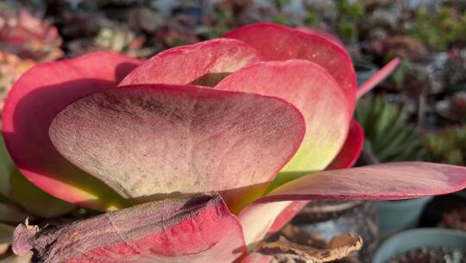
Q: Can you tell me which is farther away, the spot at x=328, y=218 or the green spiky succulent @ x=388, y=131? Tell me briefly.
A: the green spiky succulent @ x=388, y=131
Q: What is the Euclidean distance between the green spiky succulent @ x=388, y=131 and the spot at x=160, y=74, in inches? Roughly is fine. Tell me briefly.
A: Roughly 17 in.
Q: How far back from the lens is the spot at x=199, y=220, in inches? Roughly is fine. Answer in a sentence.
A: I'd say 12 in.
